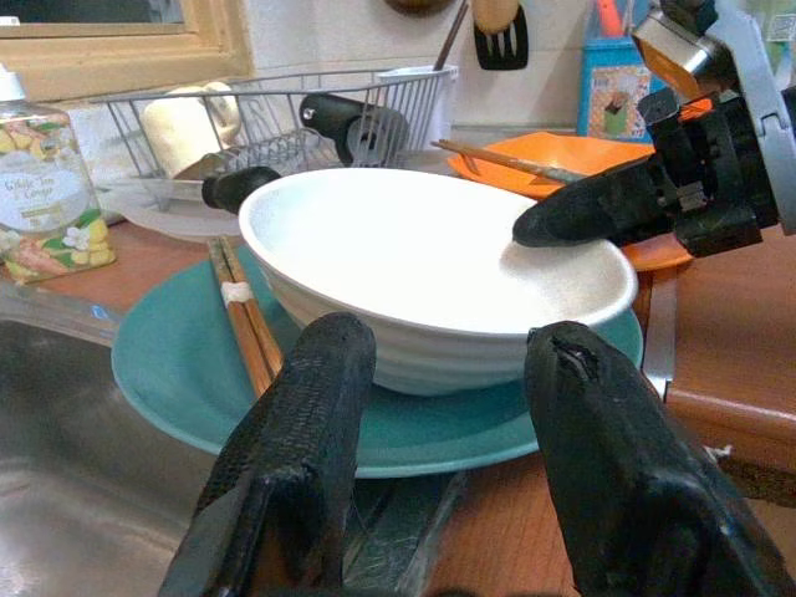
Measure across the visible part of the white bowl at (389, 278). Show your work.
True size ≈ 13.5 cm
Opposite edges: (258, 256), (614, 316)
Apparent size = sqrt((614 - 258)^2 + (316 - 256)^2) = 361 px
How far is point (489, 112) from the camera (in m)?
0.774
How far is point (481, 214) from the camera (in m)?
0.294
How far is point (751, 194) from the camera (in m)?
0.190
